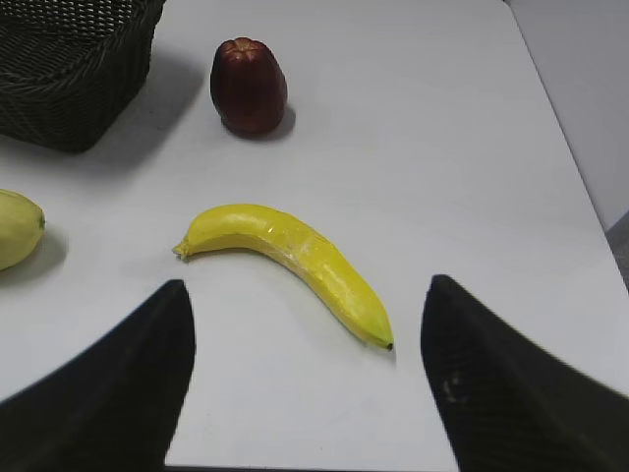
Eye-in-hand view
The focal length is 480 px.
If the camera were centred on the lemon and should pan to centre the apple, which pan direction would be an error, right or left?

left

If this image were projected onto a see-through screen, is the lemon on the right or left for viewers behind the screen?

right

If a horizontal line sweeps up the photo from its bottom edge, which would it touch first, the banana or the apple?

the banana

